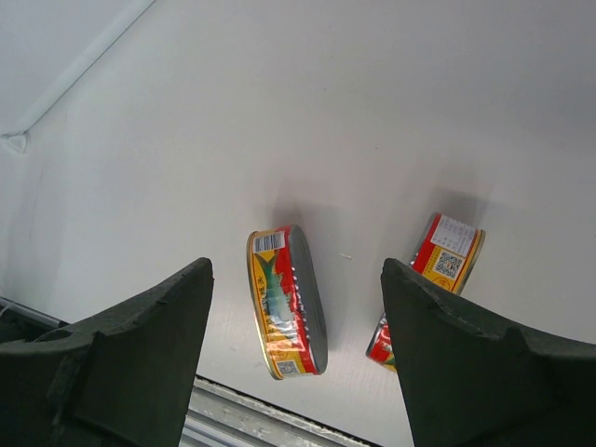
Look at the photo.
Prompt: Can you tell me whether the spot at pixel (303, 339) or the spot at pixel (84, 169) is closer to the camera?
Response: The spot at pixel (303, 339), by the look of it.

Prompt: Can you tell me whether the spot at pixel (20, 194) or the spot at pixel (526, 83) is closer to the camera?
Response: The spot at pixel (526, 83), by the look of it.

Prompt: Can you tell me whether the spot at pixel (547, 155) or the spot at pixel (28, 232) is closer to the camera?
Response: The spot at pixel (547, 155), by the look of it.

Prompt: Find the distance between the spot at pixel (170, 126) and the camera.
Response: Somewhere near 43.3cm.

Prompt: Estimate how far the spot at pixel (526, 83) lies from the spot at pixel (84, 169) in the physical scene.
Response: They're about 51.0cm apart.

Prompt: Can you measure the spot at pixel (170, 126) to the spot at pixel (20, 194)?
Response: roughly 25.3cm

